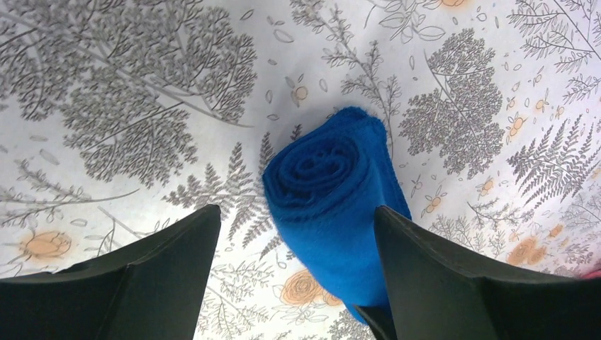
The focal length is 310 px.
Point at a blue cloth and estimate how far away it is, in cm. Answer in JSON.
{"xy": [328, 176], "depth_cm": 16.1}
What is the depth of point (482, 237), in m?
0.321
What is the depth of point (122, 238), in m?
0.176
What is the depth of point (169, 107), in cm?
15.4
